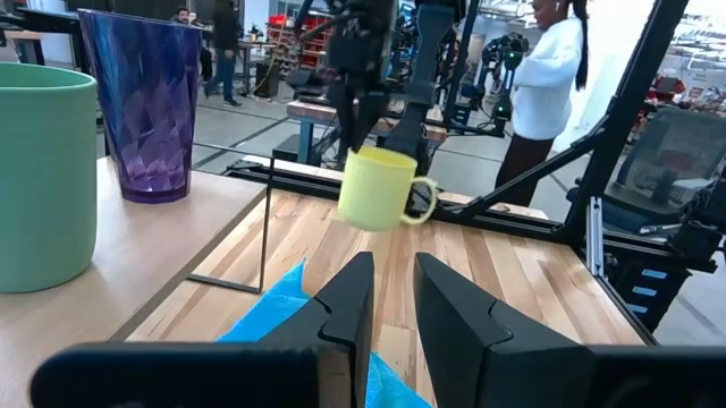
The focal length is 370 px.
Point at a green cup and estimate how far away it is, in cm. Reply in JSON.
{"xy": [47, 94], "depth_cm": 17.6}
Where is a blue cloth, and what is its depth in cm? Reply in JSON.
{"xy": [284, 299], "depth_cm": 37.1}
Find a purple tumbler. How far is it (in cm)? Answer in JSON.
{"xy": [144, 50], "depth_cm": 28.2}
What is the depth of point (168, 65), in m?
0.298
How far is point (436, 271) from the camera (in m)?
0.090
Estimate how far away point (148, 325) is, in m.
0.394
